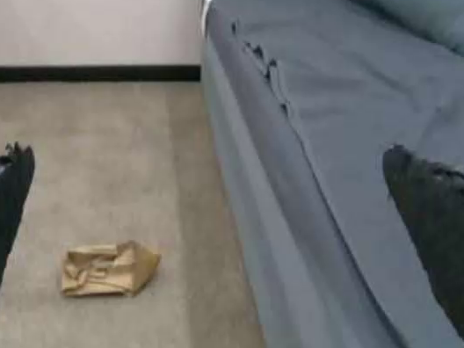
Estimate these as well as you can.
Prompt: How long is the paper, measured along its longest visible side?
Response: 18.0 centimetres

